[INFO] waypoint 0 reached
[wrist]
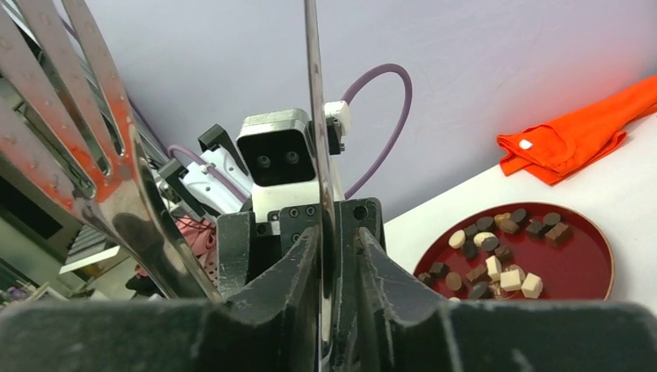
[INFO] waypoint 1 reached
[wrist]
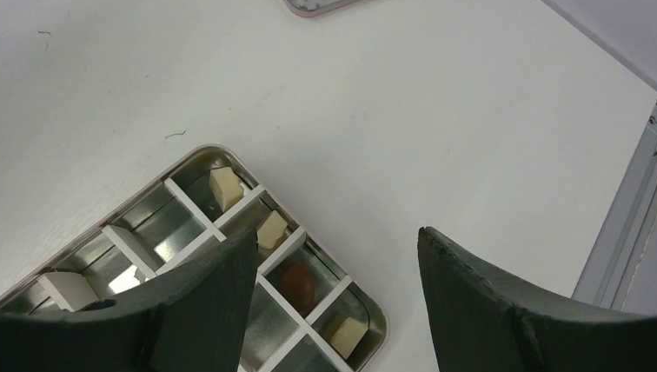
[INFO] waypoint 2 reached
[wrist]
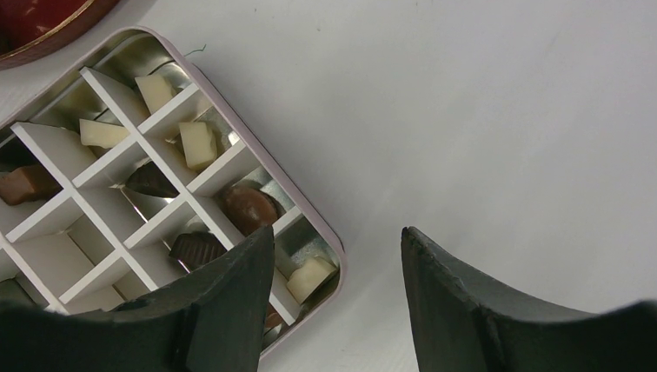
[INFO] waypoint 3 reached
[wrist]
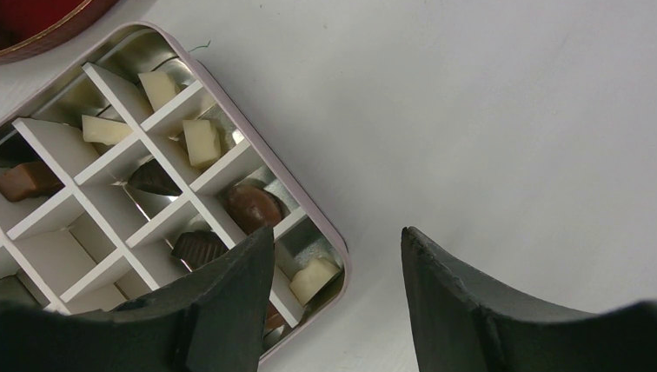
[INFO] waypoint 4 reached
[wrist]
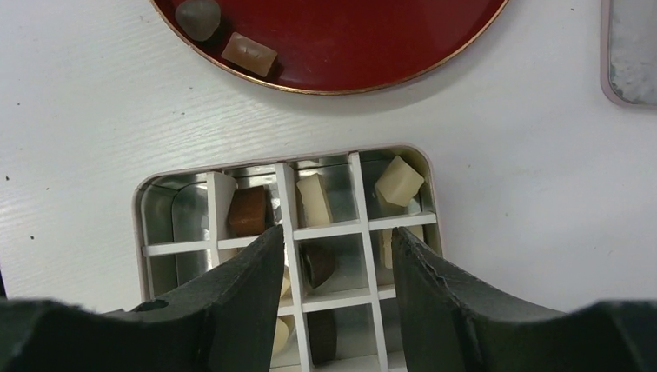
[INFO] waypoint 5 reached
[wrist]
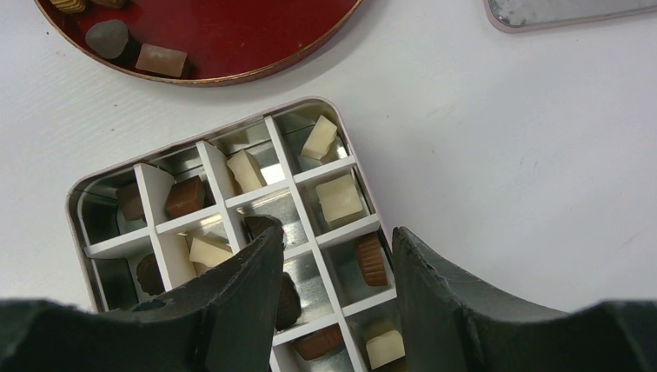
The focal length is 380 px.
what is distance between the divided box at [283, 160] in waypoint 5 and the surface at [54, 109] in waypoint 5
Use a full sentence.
Going straight from the divided box at [283, 160] in waypoint 5 to the surface at [54, 109] in waypoint 5 covers 20.9 cm.
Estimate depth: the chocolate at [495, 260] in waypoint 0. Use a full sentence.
Along the camera's viewing axis, the chocolate at [495, 260] in waypoint 0 is 57.4 cm out.
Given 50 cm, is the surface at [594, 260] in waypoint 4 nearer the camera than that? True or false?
True
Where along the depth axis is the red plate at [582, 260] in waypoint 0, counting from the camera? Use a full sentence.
From where the picture was taken, the red plate at [582, 260] in waypoint 0 is about 50.5 cm away.
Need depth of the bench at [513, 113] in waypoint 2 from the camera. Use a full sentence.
The z-distance from the camera to the bench at [513, 113] in waypoint 2 is 25.2 cm.
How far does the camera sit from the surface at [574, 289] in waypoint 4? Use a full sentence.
The surface at [574, 289] in waypoint 4 is at a depth of 26.4 cm.
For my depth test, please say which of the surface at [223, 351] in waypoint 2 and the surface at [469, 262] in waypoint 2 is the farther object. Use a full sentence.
Ranking the surface at [223, 351] in waypoint 2 and the surface at [469, 262] in waypoint 2 by depth, the farther comes out as the surface at [469, 262] in waypoint 2.
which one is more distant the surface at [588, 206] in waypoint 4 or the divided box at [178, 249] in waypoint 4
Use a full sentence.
Of the surface at [588, 206] in waypoint 4 and the divided box at [178, 249] in waypoint 4, the more remote from the camera is the surface at [588, 206] in waypoint 4.
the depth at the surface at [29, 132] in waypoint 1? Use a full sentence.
The range from the camera to the surface at [29, 132] in waypoint 1 is 29.2 cm.
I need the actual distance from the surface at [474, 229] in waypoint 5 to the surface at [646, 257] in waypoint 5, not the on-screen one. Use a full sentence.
The 3D distance between the surface at [474, 229] in waypoint 5 and the surface at [646, 257] in waypoint 5 comes to 12.9 cm.
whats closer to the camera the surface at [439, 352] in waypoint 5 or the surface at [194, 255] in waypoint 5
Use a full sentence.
Comparing how far the surface at [439, 352] in waypoint 5 and the surface at [194, 255] in waypoint 5 are from the camera, the nearer is the surface at [439, 352] in waypoint 5.
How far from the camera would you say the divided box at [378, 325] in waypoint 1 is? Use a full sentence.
The divided box at [378, 325] in waypoint 1 has a depth from the camera of 25.8 cm.
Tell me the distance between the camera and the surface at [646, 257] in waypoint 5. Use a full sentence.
The surface at [646, 257] in waypoint 5 is at a depth of 26.8 cm.
